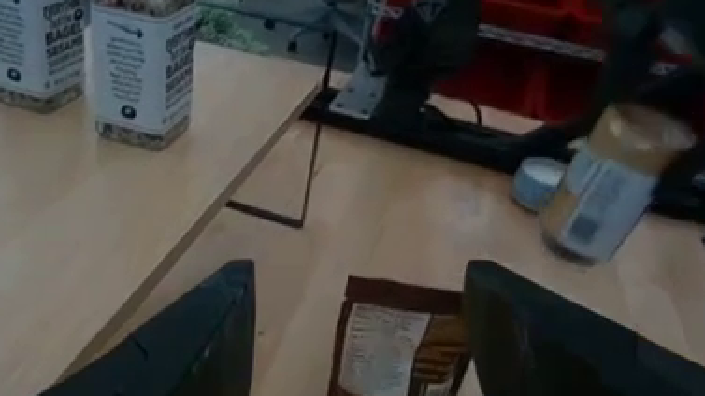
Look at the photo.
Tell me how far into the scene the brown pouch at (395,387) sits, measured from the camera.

32.3 cm

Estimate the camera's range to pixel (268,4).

339.8 cm

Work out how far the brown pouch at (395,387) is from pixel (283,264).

19.9 cm

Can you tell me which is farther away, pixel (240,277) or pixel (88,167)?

Pixel (88,167)

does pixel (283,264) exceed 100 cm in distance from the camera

Nope

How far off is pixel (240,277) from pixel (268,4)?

351.5 cm

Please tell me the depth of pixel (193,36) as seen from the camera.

32.3 cm

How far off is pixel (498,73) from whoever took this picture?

217.1 cm

